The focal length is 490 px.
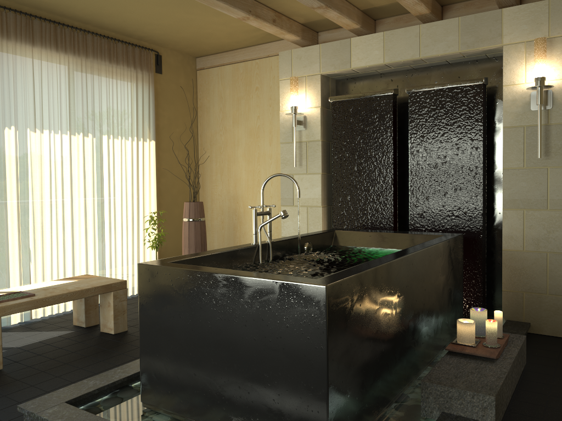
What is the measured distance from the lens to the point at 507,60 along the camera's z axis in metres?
3.63

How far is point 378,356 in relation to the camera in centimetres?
227

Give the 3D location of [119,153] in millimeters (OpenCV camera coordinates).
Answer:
(-1612, -498, 4852)

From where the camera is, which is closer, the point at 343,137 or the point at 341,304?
the point at 341,304

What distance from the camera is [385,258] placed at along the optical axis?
248cm

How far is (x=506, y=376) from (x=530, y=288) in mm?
1495

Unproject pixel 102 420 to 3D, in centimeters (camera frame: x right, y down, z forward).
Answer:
(-80, 98, 219)

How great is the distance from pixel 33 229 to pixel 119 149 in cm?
116

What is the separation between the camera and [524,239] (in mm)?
3619

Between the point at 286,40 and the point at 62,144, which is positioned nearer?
the point at 62,144

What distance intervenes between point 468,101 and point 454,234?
3.55 ft

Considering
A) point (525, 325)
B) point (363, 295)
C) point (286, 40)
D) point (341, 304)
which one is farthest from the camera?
point (286, 40)

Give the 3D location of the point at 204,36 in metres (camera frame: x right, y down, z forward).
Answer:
(-0.78, -1.71, 4.97)

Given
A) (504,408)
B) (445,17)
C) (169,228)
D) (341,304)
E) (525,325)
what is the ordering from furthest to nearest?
(169,228)
(445,17)
(525,325)
(504,408)
(341,304)

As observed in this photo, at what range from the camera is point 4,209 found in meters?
3.92

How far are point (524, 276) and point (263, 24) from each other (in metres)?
2.92

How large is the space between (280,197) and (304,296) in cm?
334

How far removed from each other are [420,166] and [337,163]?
0.77m

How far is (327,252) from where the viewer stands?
3.50 meters

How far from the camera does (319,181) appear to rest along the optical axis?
4.56 metres

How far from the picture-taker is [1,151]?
390cm

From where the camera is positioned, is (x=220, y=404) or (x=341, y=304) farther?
(x=220, y=404)

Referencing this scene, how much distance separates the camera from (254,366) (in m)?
2.04
